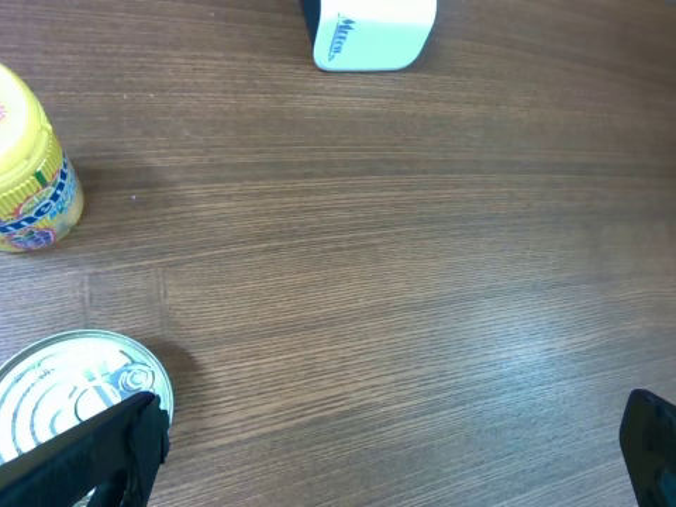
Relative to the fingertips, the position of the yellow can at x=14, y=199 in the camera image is higher.
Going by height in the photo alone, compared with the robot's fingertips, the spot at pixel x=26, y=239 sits higher.
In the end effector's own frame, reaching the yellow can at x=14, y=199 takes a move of 15.3 centimeters to the left, 1.2 centimeters up and 10.2 centimeters forward.
